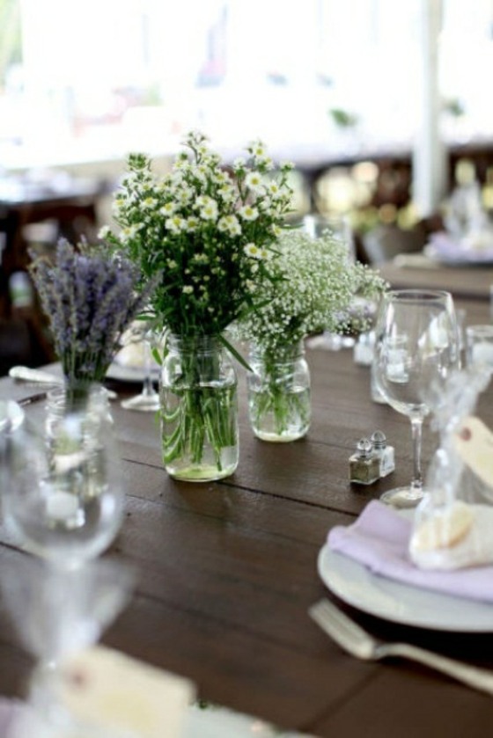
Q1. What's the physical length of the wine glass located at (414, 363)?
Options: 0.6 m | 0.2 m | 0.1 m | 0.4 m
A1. 0.2 m

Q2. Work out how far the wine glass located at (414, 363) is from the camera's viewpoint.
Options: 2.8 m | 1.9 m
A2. 1.9 m

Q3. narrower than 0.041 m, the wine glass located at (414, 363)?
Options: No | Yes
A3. No

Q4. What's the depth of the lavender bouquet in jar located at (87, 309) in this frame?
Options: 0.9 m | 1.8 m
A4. 1.8 m

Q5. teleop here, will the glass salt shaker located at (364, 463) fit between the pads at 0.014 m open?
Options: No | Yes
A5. No

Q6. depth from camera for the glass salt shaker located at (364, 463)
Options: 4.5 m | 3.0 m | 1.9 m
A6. 1.9 m

